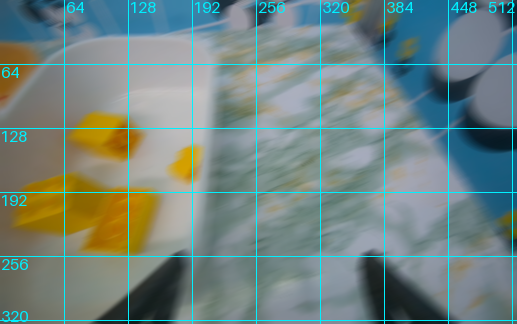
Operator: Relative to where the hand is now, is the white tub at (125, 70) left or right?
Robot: Left
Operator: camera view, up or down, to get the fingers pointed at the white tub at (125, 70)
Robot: Up
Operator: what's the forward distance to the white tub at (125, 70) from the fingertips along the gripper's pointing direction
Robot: 17.6 cm
